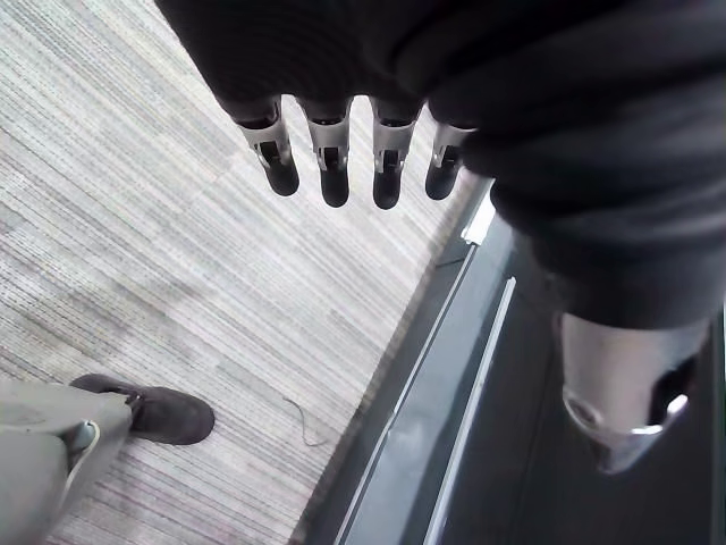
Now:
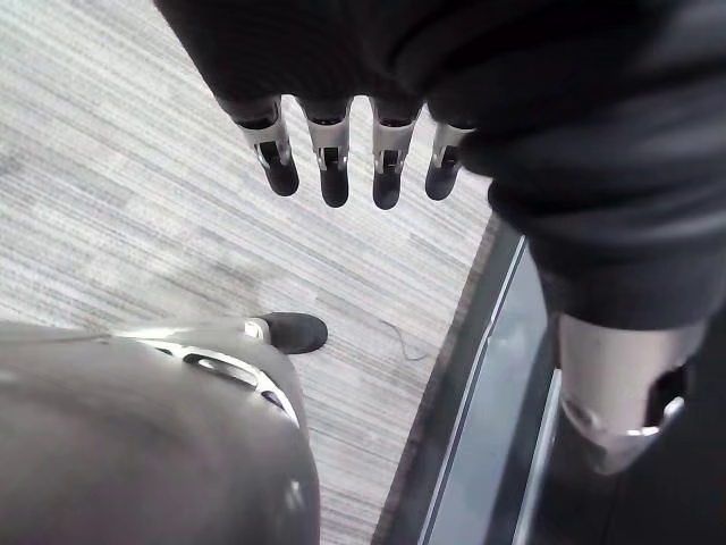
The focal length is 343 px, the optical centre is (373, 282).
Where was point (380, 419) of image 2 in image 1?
[262, 513]
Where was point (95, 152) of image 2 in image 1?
out of view
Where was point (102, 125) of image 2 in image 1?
[11, 143]
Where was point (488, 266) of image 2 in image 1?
[400, 352]
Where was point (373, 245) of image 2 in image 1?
[291, 317]
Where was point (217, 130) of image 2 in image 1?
[146, 174]
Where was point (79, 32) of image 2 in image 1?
[18, 47]
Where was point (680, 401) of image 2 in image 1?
on the gripper
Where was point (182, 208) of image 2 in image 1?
[80, 246]
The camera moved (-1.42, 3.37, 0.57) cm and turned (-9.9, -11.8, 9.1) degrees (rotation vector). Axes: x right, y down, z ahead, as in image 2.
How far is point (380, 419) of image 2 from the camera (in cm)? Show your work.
Match in image 1: (262, 513)
Lens distortion: small
Corrected for the turn = (262, 513) rotated by (9.9, 11.8, -9.1) degrees = (371, 437)
Parallax in y = 437 - 419 = 18 px
Pixels from centre = 437 - 282 = 155 px
Depth = (focal length * move down - pixels from centre * move ahead) / parallax = (343 * 3.37 - 155 * 0.57) / 18 = (1155.91 - 88.35) / 18 = 1067.56 / 18 = 59.3 cm
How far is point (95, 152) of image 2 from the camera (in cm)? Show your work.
Match in image 1: out of view, so can't triangulate
Estimated depth ~ 49.5 cm
